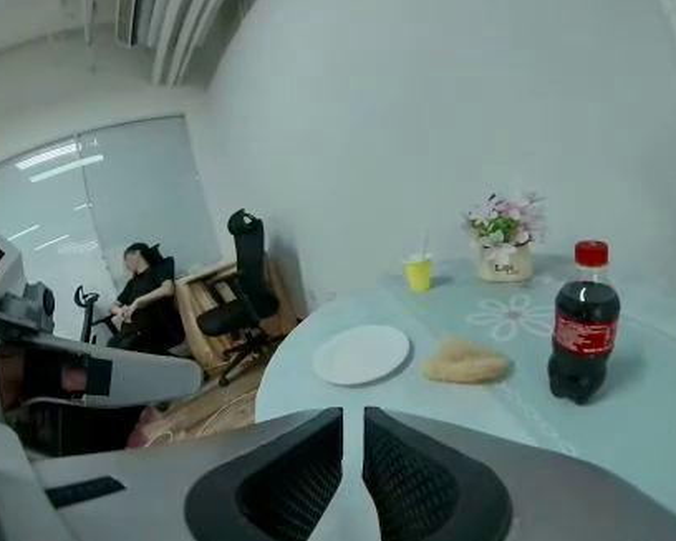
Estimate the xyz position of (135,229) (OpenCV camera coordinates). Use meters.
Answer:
(-1.868, -0.404, 1.971)

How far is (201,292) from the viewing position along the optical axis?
1.856 m

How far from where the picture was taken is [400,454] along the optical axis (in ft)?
0.231

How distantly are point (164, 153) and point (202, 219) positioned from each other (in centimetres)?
77.5

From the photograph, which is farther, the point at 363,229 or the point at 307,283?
the point at 307,283

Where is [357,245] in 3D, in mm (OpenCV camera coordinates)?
(105, -139, 1383)

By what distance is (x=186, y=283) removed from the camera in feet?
5.850

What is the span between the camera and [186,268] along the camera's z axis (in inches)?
87.75

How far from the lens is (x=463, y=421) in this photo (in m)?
0.211

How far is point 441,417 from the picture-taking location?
22.4 centimetres

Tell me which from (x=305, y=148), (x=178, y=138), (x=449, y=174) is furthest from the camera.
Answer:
(x=178, y=138)

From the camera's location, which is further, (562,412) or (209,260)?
(209,260)

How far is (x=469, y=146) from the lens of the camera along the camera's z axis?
78.3cm

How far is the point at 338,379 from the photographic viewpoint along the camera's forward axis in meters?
0.324

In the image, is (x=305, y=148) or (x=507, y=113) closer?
(x=507, y=113)

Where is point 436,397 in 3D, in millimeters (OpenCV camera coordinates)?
(112, 146, 253)

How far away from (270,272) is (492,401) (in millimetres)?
2111

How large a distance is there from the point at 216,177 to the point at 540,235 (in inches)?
106.16

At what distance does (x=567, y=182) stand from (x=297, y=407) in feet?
3.029

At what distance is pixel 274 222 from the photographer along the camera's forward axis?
1.976m

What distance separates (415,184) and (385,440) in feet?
3.486

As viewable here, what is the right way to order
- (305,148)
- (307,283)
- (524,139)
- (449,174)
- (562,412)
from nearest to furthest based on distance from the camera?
(562,412)
(524,139)
(449,174)
(305,148)
(307,283)

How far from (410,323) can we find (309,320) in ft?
0.794
